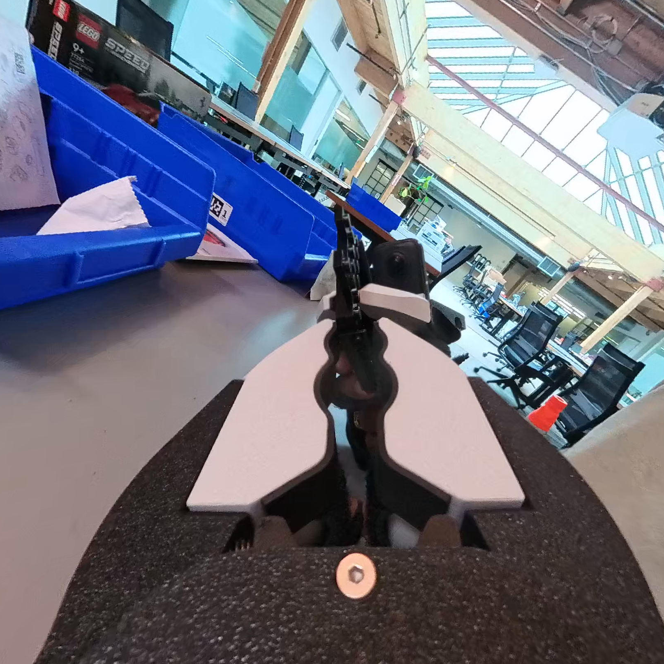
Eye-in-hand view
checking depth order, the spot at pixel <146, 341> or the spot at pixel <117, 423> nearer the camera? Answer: the spot at pixel <117, 423>
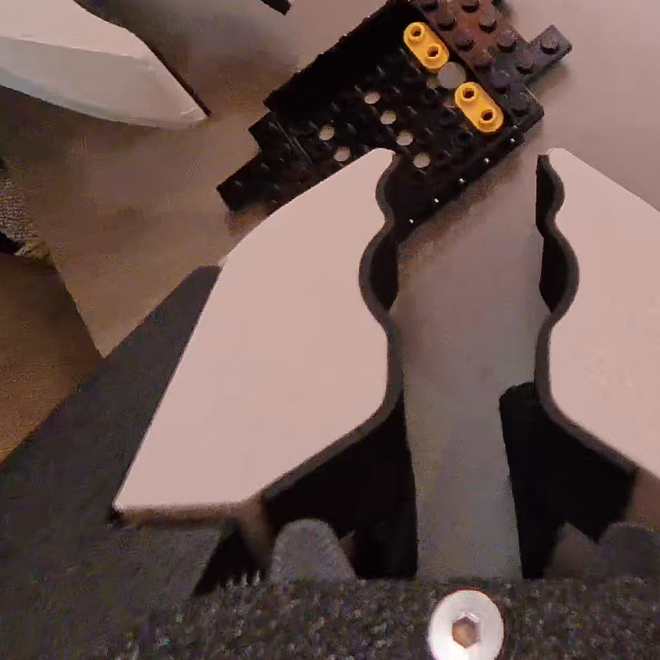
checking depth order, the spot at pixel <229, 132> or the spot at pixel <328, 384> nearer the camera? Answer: the spot at pixel <328, 384>
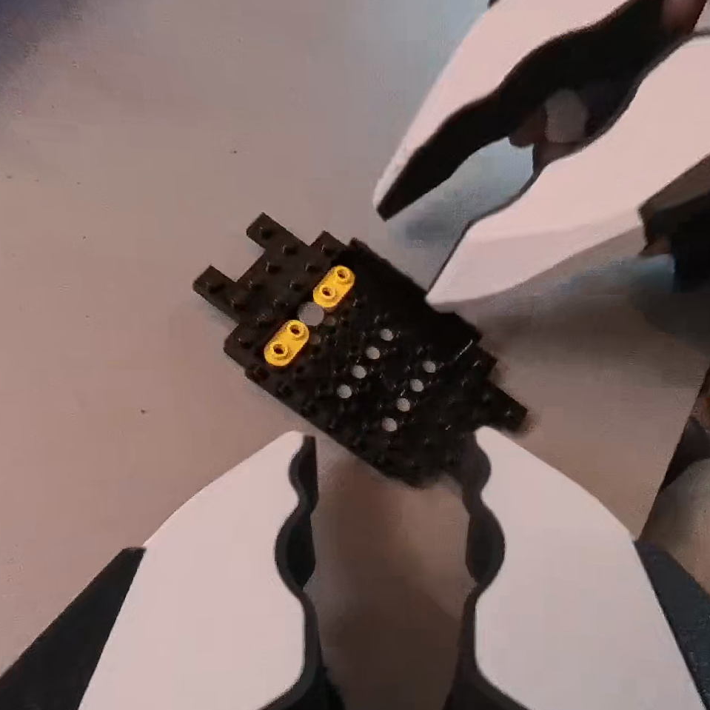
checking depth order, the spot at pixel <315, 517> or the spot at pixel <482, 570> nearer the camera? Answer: the spot at pixel <482, 570>
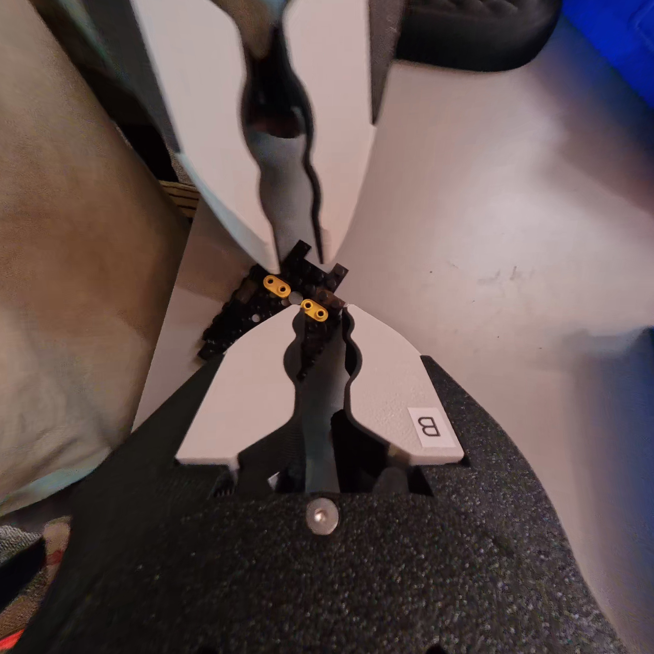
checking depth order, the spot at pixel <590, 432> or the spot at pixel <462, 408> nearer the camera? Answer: the spot at pixel <462, 408>
